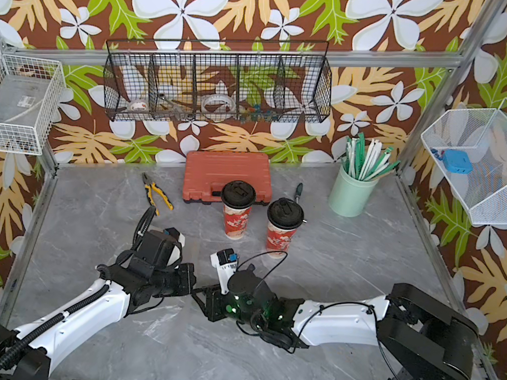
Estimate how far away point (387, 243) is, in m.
1.04
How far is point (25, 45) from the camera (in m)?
0.94
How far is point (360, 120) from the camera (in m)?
1.13
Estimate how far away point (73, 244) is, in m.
1.03
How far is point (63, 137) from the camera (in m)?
1.18
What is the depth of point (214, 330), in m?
0.88
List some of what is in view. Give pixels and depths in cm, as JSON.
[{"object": "blue object in basket", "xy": [454, 161], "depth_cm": 87.2}, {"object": "white green straws bundle", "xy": [364, 158], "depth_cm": 102.3}, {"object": "white wire basket", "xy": [9, 103], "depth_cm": 87.1}, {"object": "black wire basket", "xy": [153, 79], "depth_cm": 98.2}]
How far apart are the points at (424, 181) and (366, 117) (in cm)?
28.1
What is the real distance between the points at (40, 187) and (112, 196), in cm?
27.2
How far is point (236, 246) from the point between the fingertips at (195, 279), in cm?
21.2
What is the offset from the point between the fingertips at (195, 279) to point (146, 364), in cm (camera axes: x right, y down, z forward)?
-11.1, 18.8, -3.1
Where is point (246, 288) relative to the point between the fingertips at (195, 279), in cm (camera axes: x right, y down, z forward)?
9.8, -2.7, -20.7
